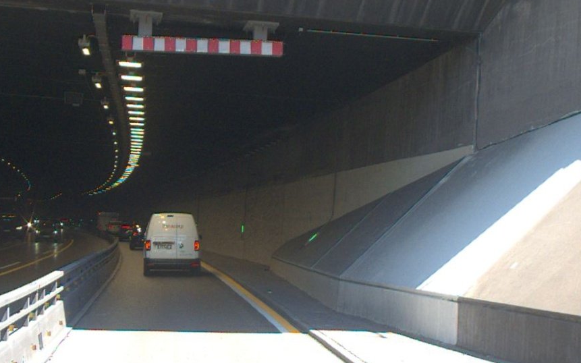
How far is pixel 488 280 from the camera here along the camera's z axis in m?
14.6

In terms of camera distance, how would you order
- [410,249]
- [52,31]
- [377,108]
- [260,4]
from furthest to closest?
[377,108]
[52,31]
[260,4]
[410,249]

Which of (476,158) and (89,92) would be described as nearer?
(476,158)

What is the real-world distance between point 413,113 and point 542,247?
1022 cm

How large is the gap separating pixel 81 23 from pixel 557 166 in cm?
974

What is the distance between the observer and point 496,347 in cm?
1368

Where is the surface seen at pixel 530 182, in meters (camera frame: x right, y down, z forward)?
(3.55, 0.02, 16.62)

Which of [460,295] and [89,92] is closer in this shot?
[460,295]

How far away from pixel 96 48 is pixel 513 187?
10.5 meters

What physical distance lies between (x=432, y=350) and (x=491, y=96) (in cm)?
704

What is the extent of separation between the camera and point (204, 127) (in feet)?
132

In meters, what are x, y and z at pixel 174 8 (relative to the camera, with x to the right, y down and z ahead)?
(-2.08, -2.94, 19.46)

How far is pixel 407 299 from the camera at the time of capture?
16.6 m

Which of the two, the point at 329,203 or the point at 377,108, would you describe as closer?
the point at 377,108

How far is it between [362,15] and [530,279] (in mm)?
7454

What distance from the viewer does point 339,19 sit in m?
19.8

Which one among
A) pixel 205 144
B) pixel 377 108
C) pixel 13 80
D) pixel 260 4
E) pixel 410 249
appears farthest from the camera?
pixel 205 144

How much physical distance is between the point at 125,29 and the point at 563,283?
37.9 feet

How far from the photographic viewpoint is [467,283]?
1499 cm

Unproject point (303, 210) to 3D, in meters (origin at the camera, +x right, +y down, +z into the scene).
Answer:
(0.43, 0.93, 35.95)

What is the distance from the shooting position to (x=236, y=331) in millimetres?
16000

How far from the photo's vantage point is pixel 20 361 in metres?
10.2

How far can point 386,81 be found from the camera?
2628cm
